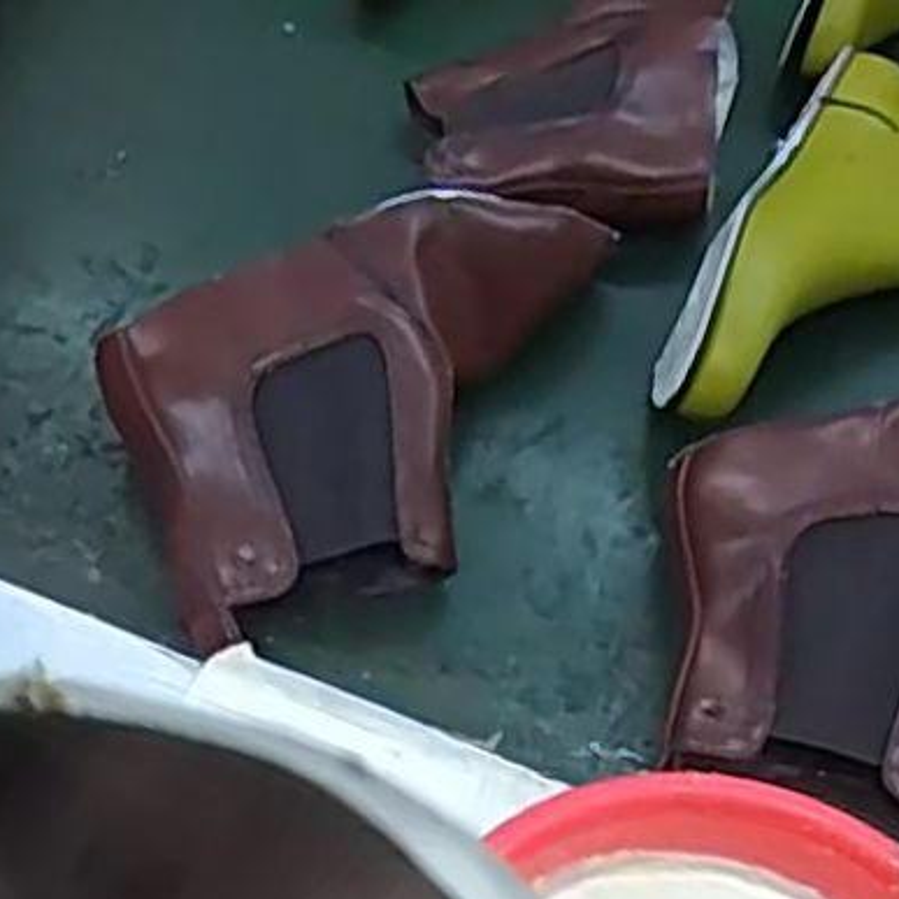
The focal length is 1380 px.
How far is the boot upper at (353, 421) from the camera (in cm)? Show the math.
Edge pixels: (106, 409), (616, 231)
Physical span ≈ 23.7 cm
Span in pixels = √((616 − 106)² + (409 − 231)²) = 540 px
Distance = focal length × physical span ÷ span in pixels = 1380 × 23.7 ÷ 540 = 60.6 cm
